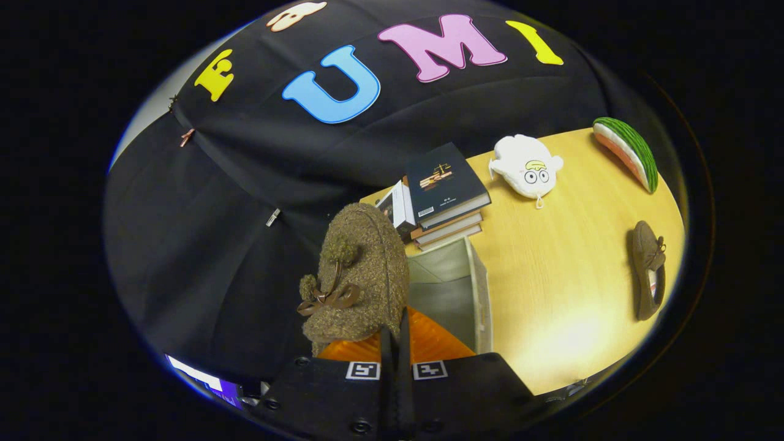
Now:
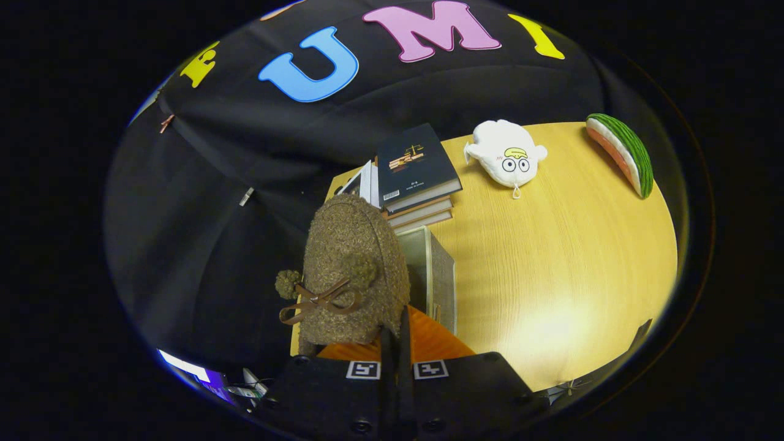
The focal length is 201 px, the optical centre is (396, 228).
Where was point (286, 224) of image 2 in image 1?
[313, 244]
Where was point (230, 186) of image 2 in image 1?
[256, 206]
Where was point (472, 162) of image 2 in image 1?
[496, 177]
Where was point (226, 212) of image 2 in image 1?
[252, 233]
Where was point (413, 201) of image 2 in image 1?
[446, 217]
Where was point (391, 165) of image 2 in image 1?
[421, 184]
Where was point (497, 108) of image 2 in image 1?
[510, 122]
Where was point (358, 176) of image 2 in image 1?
[389, 196]
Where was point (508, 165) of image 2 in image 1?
[530, 177]
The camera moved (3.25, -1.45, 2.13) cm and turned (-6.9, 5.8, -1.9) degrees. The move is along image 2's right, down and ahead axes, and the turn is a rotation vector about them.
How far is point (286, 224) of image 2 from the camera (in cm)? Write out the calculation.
Match in image 1: (313, 244)
Lens distortion: too large to triangulate
Depth by eye: about 99.3 cm
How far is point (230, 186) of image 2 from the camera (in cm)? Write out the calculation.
Match in image 1: (256, 206)
Lens distortion: too large to triangulate
Depth by eye: about 72.2 cm
